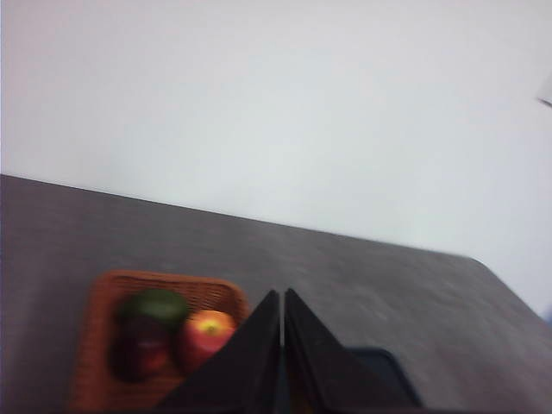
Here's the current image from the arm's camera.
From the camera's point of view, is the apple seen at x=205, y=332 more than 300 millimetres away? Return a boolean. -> true
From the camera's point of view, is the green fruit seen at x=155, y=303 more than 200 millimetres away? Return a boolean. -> true
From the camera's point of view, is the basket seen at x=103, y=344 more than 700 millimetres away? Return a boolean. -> false
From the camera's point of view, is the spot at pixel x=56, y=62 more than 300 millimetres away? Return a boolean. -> true
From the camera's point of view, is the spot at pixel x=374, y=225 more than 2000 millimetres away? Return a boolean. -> false
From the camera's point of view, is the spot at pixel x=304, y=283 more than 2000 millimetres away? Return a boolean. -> false
